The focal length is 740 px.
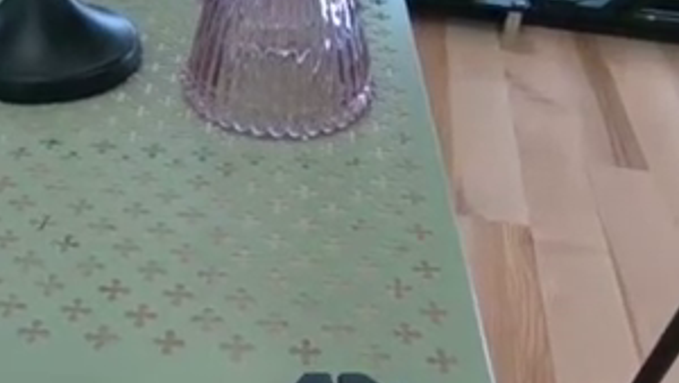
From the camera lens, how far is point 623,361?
15.30 inches

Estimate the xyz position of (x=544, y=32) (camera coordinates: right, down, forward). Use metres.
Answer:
(0.198, -0.152, 0.763)

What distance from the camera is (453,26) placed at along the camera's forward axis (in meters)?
0.75

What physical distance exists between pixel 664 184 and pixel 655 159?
33mm

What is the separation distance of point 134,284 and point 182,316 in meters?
0.02

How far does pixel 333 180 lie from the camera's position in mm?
234

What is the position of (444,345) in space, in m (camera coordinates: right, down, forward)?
(0.026, 0.038, 0.182)

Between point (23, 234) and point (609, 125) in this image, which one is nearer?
point (23, 234)

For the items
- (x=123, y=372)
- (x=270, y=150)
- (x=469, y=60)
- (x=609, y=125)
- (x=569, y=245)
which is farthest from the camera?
(x=469, y=60)

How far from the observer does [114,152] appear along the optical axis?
23.1 cm

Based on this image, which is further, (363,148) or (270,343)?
(363,148)

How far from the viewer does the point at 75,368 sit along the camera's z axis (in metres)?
0.16

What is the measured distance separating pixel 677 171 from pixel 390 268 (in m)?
0.43

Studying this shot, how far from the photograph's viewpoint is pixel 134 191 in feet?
0.71

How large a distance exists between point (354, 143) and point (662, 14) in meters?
0.61

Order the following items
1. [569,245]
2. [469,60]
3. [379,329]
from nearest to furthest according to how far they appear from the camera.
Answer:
[379,329]
[569,245]
[469,60]

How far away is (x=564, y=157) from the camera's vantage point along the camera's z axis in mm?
561

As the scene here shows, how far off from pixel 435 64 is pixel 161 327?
53.7 cm

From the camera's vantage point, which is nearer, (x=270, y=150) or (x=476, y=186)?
(x=270, y=150)

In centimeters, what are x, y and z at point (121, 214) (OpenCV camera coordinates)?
(-6.3, 0.7, 20.8)

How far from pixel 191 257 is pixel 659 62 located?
0.64 meters

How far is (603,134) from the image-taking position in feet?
1.96

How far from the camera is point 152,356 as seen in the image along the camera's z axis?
6.59 inches
